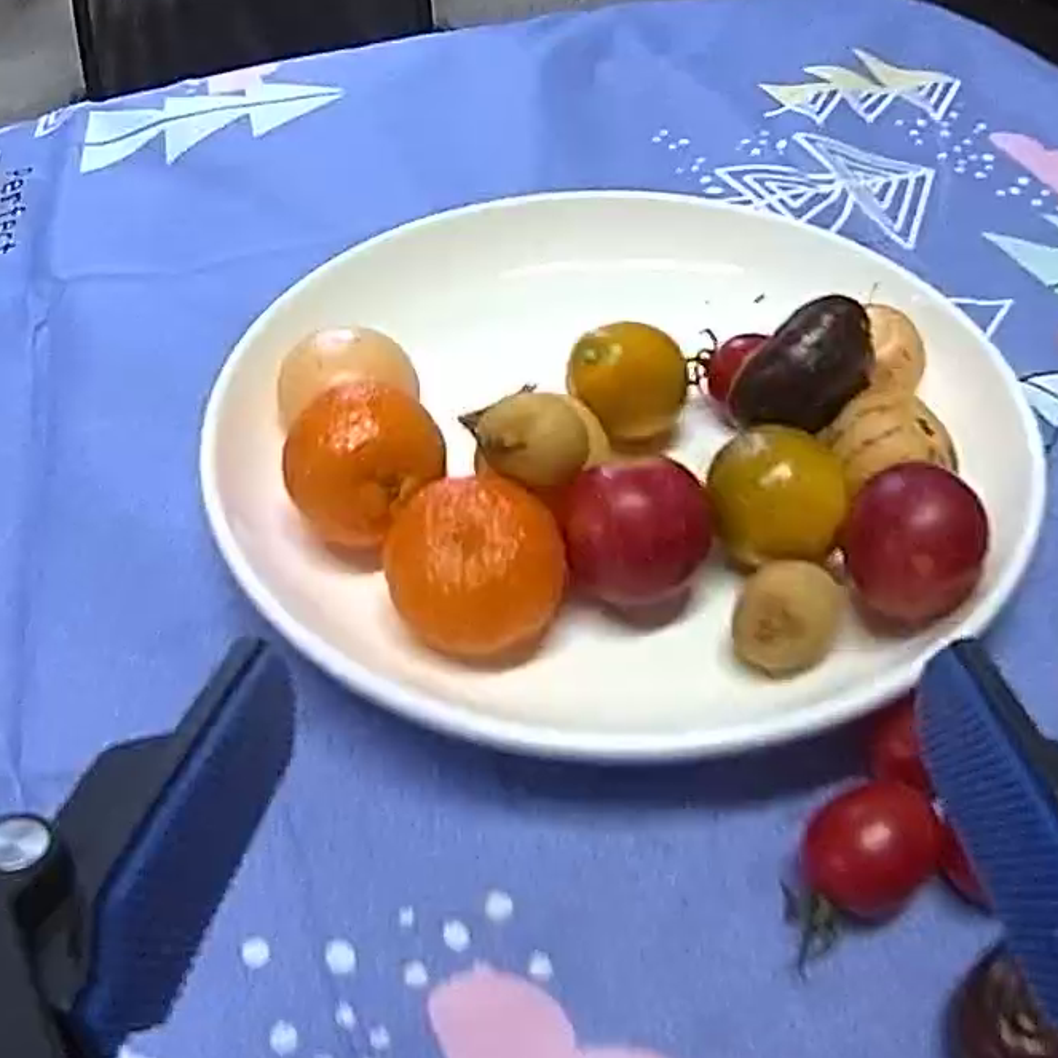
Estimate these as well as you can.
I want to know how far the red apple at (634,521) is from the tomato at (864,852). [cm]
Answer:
My estimate is 9.7 cm.
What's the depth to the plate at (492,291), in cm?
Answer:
It's 36.3 cm away.
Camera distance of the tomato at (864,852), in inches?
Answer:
Its depth is about 7.3 in.
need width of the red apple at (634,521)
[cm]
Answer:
Best guess: 3.8 cm.
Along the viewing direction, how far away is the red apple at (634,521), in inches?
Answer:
9.4 in from the camera.
